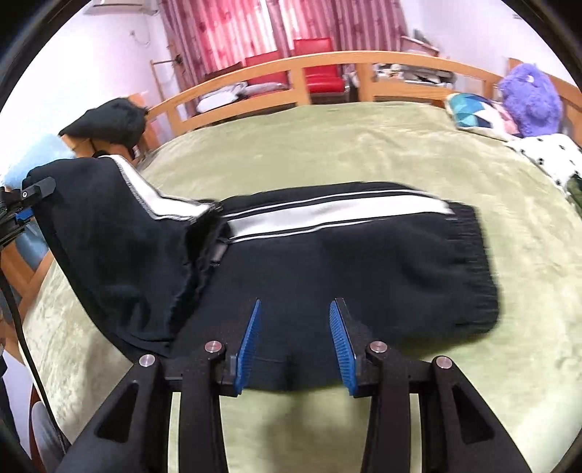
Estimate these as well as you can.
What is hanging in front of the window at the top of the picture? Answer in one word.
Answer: Curtains
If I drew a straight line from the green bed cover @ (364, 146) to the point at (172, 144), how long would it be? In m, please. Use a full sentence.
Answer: In the real scene, the green bed cover @ (364, 146) and the point at (172, 144) are separated by 0.925m, point to point.
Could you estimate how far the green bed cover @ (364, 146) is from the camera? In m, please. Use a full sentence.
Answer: From the lens, the green bed cover @ (364, 146) is about 0.488m away.
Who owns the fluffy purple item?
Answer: The photo can't show who owns it.
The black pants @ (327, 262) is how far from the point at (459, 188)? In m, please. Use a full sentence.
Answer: Going straight from the point at (459, 188) to the black pants @ (327, 262) covers 0.303m.
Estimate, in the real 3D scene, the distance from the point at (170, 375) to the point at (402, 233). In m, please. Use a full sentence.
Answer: The distance of the point at (170, 375) from the point at (402, 233) is about 0.217m.
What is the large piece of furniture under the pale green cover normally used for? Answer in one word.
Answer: Sleeping
